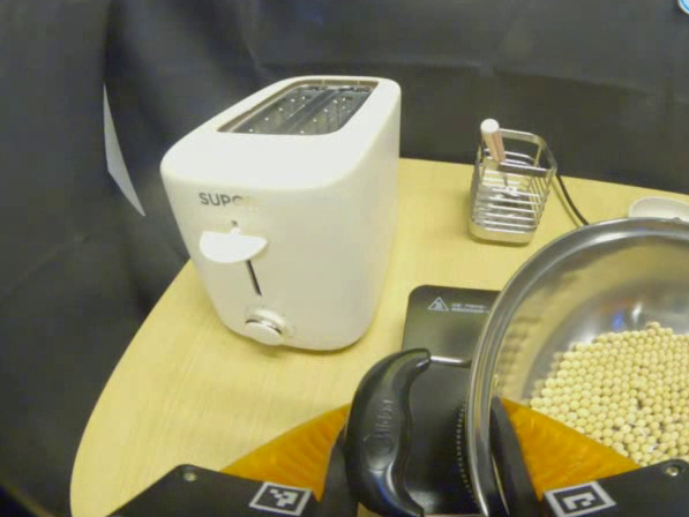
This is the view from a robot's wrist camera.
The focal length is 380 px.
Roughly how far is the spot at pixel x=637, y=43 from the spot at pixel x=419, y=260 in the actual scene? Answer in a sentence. Measured in 3D, the distance from the spot at pixel x=637, y=43 to the spot at pixel x=419, y=260 is 509 mm.
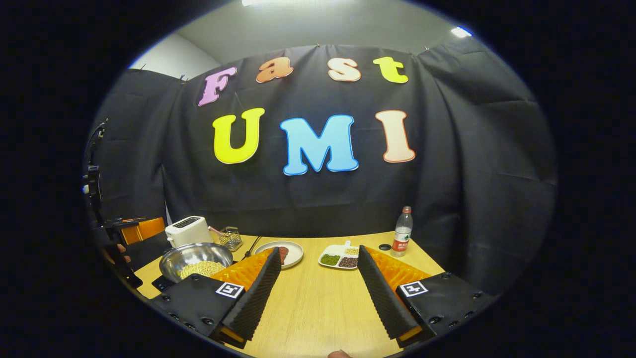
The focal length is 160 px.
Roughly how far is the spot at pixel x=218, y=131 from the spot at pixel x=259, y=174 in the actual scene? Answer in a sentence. Measured in 3D, the distance from the spot at pixel x=218, y=131 to the spot at pixel x=259, y=174 is 385 mm.
